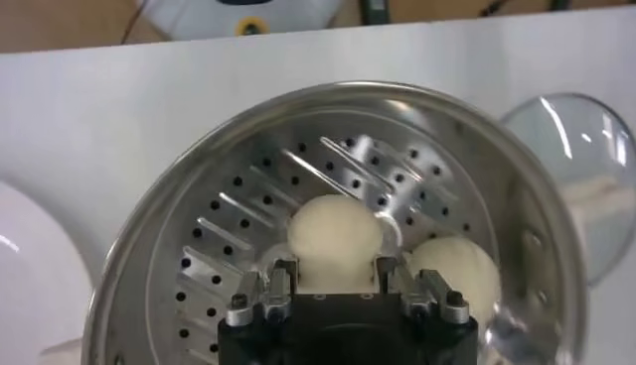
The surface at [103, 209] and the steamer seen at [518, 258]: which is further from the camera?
The surface at [103, 209].
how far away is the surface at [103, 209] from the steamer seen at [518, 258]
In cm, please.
39.9 centimeters.
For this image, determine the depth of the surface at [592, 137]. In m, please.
0.469 meters.
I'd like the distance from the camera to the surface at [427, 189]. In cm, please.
26.3 centimeters.
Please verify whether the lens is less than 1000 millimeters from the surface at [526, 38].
Yes.
